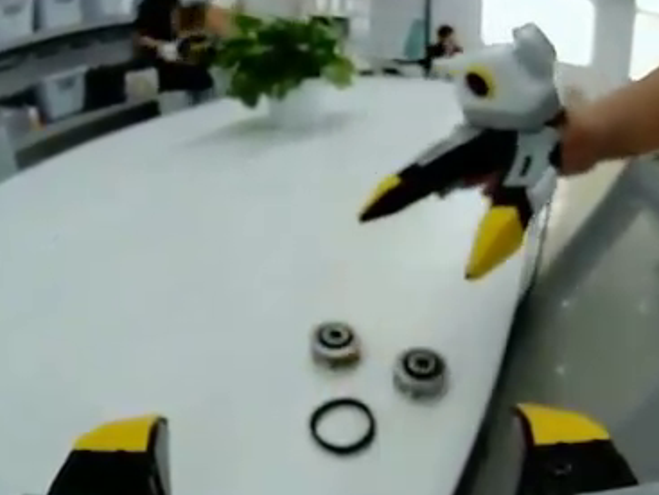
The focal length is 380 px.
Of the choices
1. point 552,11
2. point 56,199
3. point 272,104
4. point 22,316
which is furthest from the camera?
point 552,11

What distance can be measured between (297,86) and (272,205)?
42.4cm

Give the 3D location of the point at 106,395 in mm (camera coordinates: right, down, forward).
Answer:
(-185, 124, 262)

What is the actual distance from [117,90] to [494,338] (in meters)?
2.45

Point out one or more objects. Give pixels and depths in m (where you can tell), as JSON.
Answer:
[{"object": "green plant", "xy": [279, 56], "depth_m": 0.776}, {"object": "loose black rubber ring", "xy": [342, 425]}]

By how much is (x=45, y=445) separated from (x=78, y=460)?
0.23m

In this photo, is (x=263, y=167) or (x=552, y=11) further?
(x=552, y=11)

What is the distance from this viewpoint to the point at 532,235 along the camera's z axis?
1.523 feet

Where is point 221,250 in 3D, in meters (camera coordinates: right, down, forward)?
(-0.130, 0.003, 0.451)

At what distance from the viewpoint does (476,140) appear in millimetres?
281

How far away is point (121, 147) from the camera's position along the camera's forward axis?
34.90 inches

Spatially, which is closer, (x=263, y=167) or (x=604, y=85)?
(x=263, y=167)

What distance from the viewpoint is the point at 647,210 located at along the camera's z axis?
23.2 cm

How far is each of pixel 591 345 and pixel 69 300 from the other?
52.2 centimetres

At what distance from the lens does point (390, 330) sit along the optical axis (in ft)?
1.09

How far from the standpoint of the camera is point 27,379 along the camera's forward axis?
0.862 ft

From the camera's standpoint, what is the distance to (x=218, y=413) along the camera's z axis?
258 millimetres

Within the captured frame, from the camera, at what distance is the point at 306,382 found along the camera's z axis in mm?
285
